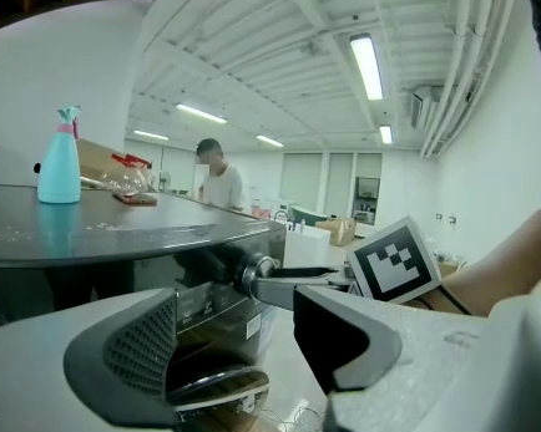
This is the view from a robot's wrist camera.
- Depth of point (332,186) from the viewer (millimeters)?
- Estimated at 5404 mm.
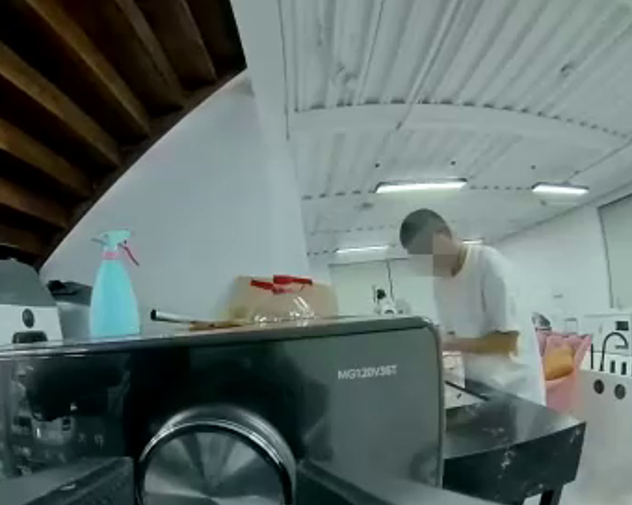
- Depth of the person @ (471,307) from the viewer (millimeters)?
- Estimated at 1037 mm.
